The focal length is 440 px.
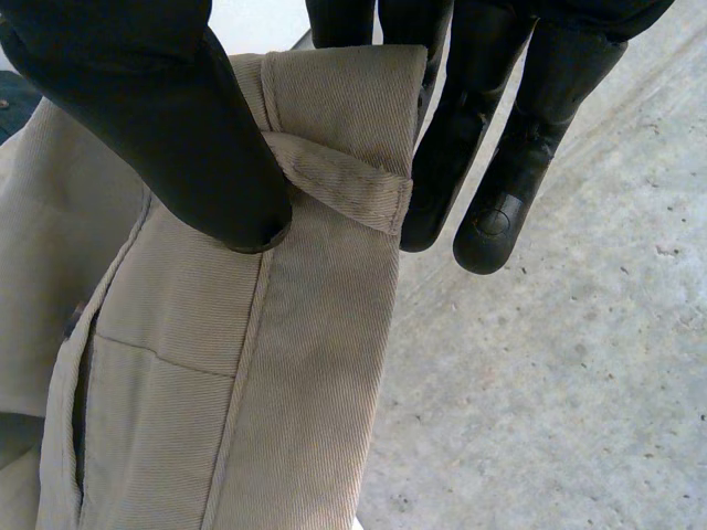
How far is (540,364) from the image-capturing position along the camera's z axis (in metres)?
0.587

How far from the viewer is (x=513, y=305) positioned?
619 mm

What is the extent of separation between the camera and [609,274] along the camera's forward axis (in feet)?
1.896

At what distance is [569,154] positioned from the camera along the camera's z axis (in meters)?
0.634

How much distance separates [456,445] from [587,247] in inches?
12.96

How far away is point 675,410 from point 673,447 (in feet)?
0.142

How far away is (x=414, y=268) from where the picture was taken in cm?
69.2

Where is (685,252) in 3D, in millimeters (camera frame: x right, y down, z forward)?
(428, -12, 548)

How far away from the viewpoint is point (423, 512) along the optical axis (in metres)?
0.606

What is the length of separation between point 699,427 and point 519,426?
198 millimetres

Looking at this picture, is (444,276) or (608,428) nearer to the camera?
(608,428)

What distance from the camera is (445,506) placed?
596 mm

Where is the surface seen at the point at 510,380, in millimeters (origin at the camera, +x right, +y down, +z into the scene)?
(223, 164, 599)

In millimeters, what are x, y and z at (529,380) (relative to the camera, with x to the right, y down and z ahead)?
(245, 162, 589)

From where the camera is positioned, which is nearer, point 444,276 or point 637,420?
point 637,420

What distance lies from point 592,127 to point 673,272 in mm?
231

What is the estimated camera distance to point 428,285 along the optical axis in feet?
2.222

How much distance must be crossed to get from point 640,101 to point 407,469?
24.55 inches

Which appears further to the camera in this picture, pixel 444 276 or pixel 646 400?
pixel 444 276

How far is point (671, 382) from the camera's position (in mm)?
524

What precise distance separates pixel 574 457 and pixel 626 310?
0.200 m
